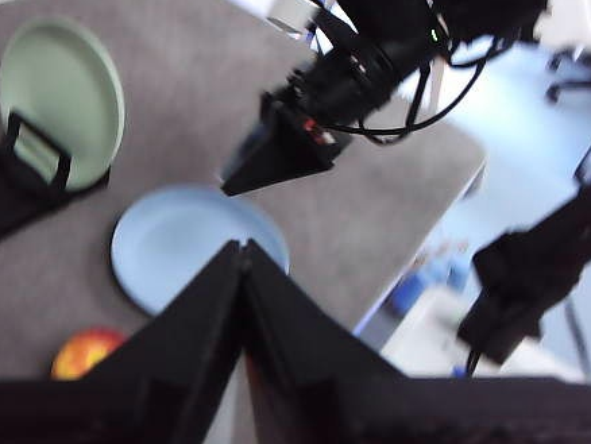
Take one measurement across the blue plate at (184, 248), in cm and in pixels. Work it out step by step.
Physical size: about 19.7 cm
Edges: (110, 267), (267, 216)
Apparent size = sqrt((267 - 110)^2 + (267 - 216)^2) = 165 px
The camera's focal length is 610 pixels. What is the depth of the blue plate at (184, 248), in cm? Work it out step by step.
Distance from the camera = focal length * physical size / apparent size = 610 * 19.7 / 165 = 72.8 cm
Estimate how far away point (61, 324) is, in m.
0.604
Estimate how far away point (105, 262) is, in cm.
66.9
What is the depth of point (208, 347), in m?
0.087
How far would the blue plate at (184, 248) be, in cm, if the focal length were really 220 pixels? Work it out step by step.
Distance from the camera = focal length * physical size / apparent size = 220 * 19.7 / 165 = 26.3 cm
